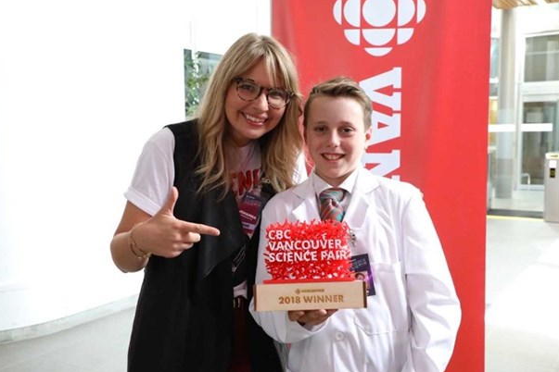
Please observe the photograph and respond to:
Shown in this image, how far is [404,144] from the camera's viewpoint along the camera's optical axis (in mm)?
2523

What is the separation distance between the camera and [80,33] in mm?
4556

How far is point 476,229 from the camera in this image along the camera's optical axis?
249cm

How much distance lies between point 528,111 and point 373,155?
767 cm

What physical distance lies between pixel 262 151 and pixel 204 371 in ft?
2.41

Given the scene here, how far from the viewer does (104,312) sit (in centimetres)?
493

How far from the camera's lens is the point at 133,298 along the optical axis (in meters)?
5.17

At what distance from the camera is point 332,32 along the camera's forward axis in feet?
8.52

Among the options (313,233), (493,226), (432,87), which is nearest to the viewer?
(313,233)

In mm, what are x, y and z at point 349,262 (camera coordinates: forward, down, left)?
(1452, 201, -185)

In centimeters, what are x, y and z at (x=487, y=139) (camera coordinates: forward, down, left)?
(242, -21, -91)

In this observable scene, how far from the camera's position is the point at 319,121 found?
162cm

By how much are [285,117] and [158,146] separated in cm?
43

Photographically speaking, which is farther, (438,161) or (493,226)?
(493,226)

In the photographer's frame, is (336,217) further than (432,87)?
No

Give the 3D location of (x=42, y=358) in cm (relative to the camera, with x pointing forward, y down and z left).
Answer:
(410, 127, 174)

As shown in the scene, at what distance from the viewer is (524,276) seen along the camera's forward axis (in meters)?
6.02

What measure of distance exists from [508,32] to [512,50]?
0.30 m

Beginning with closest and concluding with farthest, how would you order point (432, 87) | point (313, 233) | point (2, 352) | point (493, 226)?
1. point (313, 233)
2. point (432, 87)
3. point (2, 352)
4. point (493, 226)

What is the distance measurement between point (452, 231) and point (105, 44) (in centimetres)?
347

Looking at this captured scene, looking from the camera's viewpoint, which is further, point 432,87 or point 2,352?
point 2,352

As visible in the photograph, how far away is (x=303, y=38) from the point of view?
2.67 metres

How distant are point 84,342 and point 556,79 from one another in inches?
295
